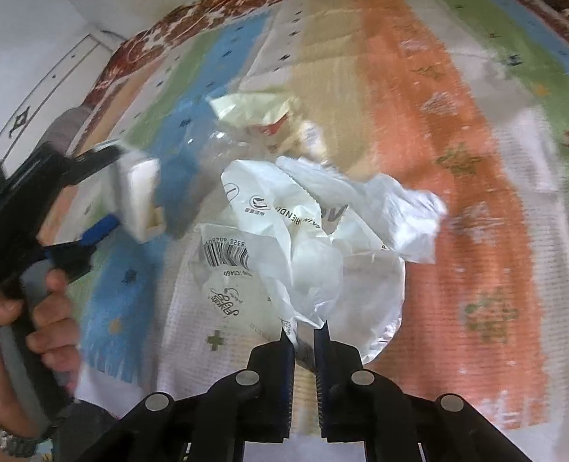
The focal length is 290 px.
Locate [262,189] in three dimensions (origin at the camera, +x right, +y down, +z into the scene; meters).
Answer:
(-0.010, -0.019, 0.130)

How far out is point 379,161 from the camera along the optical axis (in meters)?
0.235

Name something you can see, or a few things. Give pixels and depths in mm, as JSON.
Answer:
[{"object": "striped cloth", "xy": [495, 143], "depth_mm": 201}, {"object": "yellowish wrapper", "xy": [254, 110], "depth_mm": 261}, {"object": "crumpled white plastic bag", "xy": [306, 237], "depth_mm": 118}]

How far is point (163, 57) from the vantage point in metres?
0.717

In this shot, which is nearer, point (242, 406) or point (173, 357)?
point (242, 406)

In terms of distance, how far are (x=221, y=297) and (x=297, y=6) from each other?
0.698 meters

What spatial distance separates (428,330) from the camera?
15.3 cm

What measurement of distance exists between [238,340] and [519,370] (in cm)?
19.4

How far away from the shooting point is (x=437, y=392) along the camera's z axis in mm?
132

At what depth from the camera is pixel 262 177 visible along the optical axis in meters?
0.135

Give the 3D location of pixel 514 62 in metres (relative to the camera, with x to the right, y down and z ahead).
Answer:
(0.295, -0.233, 0.243)

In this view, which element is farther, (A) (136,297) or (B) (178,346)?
(A) (136,297)

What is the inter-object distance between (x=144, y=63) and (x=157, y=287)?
916mm

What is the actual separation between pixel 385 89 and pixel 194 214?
0.242m

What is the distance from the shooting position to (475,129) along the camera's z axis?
214 millimetres

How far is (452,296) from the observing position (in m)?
0.159

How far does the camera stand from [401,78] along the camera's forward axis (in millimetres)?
277

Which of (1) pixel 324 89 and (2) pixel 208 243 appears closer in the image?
(2) pixel 208 243
